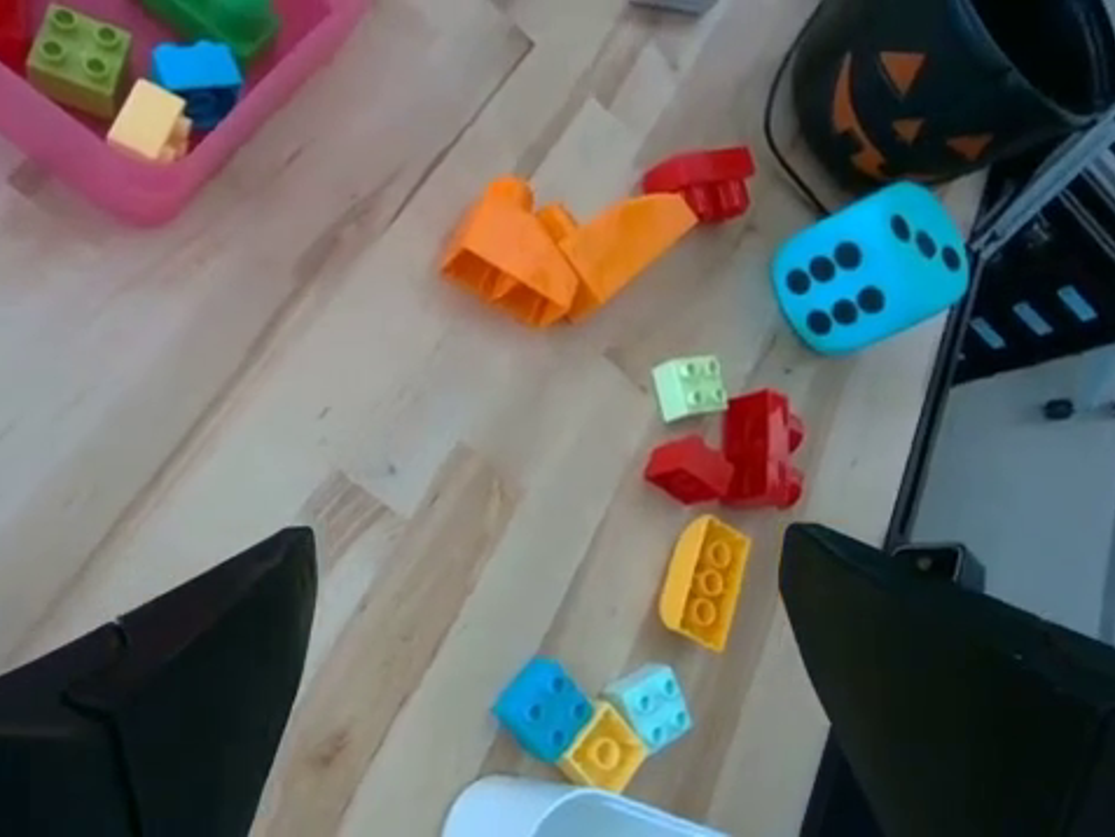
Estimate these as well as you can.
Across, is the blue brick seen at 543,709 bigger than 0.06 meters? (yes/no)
No.
